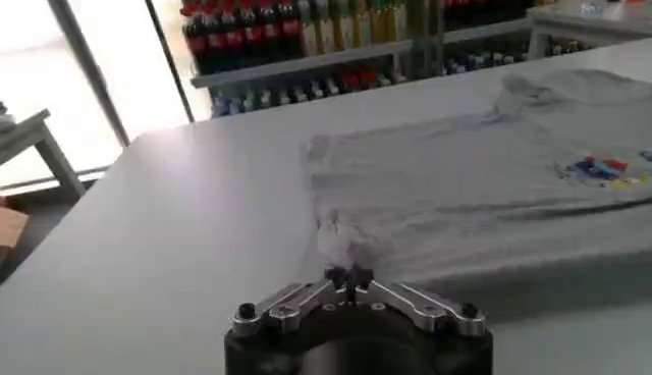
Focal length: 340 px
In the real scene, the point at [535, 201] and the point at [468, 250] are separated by 10 cm, point to point.
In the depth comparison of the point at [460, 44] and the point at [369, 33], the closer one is the point at [369, 33].
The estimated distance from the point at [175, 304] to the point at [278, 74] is 143 cm.
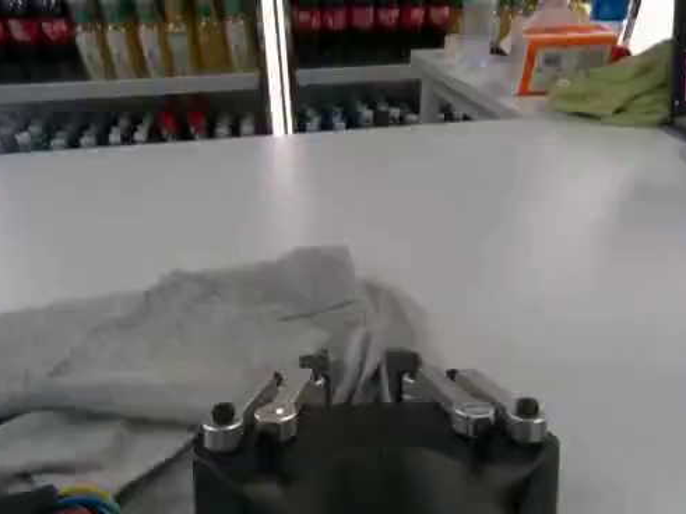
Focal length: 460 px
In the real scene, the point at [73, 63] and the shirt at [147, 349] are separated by 121 cm, point to point.
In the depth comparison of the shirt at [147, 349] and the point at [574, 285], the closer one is the shirt at [147, 349].
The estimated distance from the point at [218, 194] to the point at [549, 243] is 29 cm.
